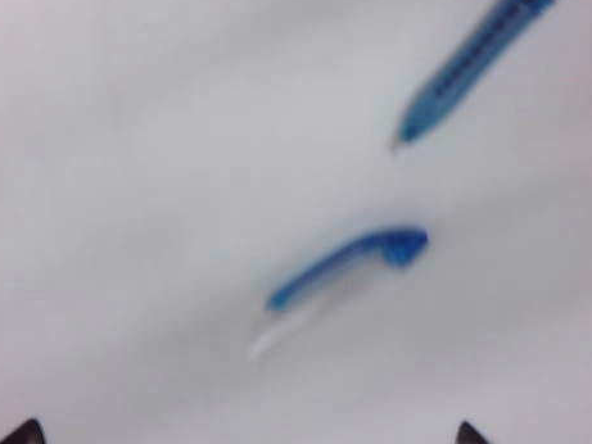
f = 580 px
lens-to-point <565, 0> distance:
0.144 m
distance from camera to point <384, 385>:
0.181 m
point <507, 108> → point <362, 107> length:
0.038 m
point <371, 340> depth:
0.177 m
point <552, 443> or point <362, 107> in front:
point <362, 107>
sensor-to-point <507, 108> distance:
0.153 m
